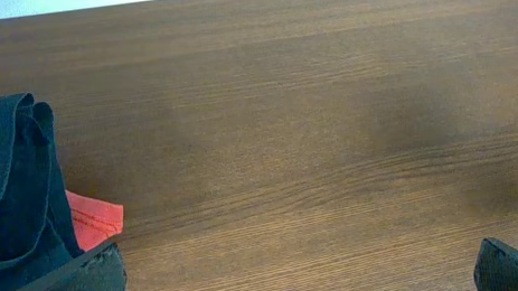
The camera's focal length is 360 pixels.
Could you estimate how far the large dark navy-blue fabric garment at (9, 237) is from the fingertips of the gripper?
10.0 inches

